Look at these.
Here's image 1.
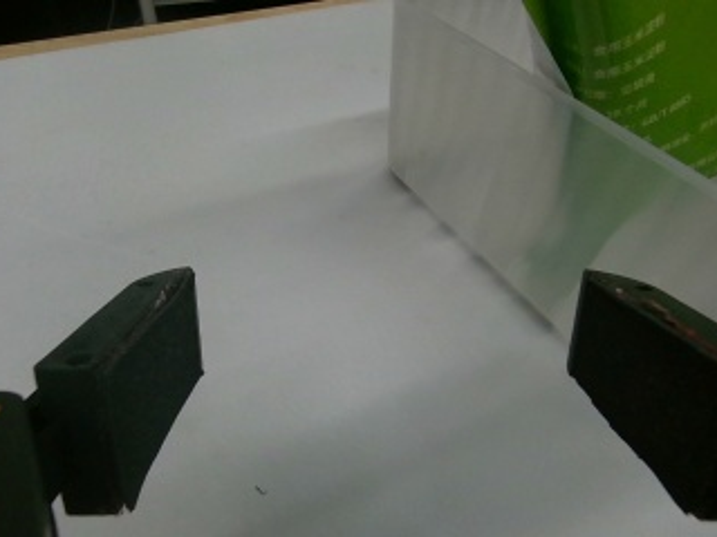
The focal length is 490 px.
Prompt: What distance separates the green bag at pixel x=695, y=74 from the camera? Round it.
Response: 17 centimeters

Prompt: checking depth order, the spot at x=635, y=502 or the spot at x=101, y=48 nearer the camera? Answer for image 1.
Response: The spot at x=635, y=502

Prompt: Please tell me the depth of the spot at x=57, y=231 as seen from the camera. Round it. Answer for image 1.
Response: 22 centimeters

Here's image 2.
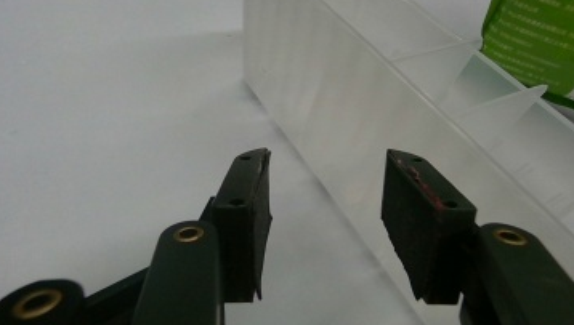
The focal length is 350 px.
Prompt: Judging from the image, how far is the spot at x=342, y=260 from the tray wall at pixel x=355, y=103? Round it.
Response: 8 centimeters

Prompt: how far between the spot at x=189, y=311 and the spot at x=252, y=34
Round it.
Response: 18 centimeters

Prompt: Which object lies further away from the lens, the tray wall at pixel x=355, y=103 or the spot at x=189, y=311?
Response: The tray wall at pixel x=355, y=103

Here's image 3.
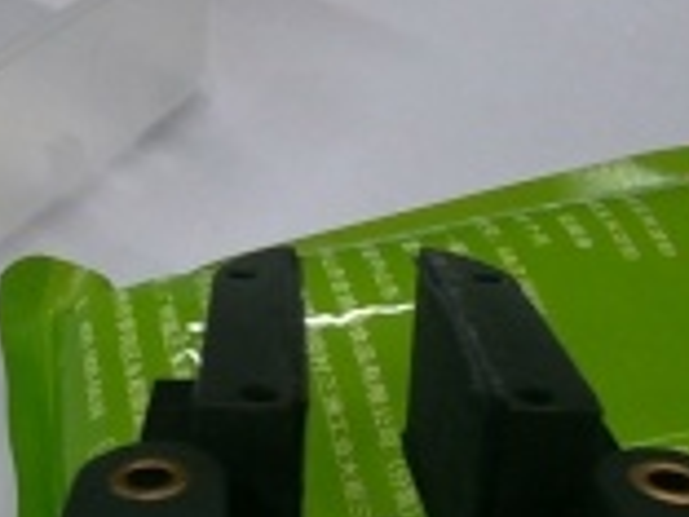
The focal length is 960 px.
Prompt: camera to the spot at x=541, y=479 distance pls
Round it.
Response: 8 centimeters

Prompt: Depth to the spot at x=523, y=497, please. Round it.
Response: 8 centimeters

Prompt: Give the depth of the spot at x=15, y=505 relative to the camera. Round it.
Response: 17 centimeters

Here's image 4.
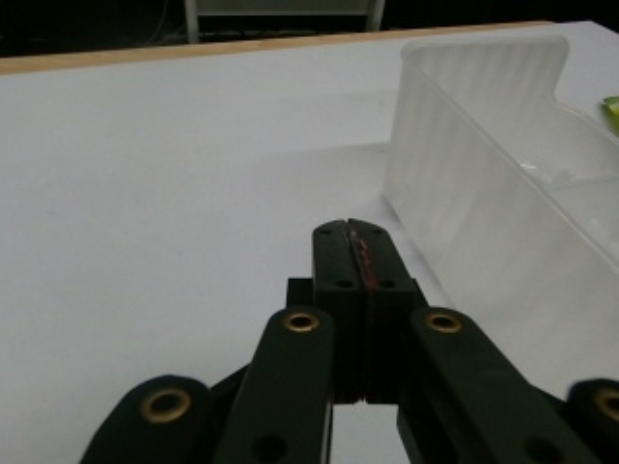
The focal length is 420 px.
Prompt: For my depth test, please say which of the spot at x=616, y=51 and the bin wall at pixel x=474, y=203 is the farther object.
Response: The spot at x=616, y=51

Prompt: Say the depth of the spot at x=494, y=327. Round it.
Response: 20 centimeters

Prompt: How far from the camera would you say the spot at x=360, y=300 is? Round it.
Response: 8 centimeters

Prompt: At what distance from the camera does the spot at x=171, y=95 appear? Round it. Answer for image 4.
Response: 34 centimeters

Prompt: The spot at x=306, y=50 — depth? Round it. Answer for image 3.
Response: 27 centimeters

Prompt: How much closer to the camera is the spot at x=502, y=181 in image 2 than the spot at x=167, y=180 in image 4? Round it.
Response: 17 centimeters

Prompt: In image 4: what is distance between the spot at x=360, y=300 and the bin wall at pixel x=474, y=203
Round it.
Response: 13 centimeters

